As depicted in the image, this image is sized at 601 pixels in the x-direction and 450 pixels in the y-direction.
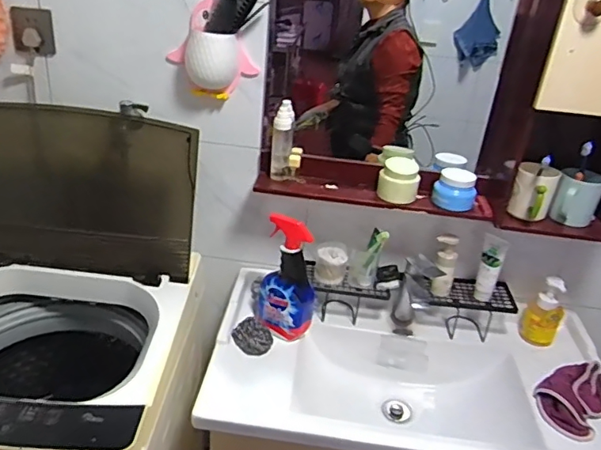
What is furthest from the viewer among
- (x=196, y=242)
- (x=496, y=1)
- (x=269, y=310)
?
(x=496, y=1)

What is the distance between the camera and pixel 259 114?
116.6 cm

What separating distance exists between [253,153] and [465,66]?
182.8 cm

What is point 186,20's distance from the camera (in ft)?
3.51

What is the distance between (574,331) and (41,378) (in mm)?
1311

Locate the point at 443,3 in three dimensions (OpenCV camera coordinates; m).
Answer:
(0.680, -1.060, 2.563)

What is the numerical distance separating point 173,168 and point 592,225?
0.87 metres

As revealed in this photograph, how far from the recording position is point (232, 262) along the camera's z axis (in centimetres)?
132.8

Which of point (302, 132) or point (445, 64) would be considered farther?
point (445, 64)

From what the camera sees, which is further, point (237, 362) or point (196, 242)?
point (196, 242)

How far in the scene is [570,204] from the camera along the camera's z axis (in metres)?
1.07

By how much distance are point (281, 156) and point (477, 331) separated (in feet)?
2.04

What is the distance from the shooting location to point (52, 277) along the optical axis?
1.15 meters

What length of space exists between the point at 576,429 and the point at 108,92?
3.837 feet

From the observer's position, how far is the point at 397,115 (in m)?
1.96

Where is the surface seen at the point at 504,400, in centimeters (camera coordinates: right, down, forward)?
(45.0, 38.8, 117.7)

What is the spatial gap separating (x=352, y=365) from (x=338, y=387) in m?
0.10

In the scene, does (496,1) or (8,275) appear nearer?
(8,275)

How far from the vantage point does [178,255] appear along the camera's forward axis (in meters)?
1.16

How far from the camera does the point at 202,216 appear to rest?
4.193 ft

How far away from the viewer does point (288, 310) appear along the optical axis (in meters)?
1.14

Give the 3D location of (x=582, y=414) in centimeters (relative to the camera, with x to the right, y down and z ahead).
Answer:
(53.9, 36.2, 102.7)

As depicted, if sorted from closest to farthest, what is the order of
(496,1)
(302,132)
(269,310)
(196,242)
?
(269,310) < (196,242) < (302,132) < (496,1)
